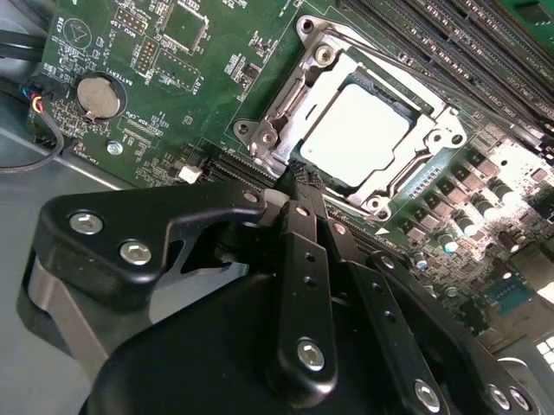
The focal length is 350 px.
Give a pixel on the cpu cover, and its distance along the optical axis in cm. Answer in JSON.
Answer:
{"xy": [289, 105], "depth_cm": 16.1}

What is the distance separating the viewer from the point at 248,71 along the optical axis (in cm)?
15.9

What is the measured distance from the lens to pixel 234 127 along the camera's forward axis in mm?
173

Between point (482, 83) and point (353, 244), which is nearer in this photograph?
point (353, 244)

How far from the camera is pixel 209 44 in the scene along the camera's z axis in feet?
0.505

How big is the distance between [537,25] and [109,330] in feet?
0.598

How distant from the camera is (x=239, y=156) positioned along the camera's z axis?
18.3 cm

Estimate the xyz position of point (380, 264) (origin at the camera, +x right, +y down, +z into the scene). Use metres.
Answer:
(0.035, 0.019, 0.113)

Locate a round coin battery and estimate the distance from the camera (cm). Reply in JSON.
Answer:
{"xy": [97, 95], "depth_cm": 16.2}

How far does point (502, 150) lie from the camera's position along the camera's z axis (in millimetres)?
177

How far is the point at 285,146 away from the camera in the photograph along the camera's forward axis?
172 mm

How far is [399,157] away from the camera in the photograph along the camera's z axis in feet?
0.570

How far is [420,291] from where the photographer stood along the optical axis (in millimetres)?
108

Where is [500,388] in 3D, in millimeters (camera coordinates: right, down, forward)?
(53, 43, 79)

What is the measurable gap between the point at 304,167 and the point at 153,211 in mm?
88

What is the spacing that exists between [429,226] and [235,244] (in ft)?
0.437

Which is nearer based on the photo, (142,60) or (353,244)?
(353,244)

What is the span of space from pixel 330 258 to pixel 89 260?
0.069 meters

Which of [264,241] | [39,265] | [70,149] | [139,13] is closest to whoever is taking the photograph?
[39,265]
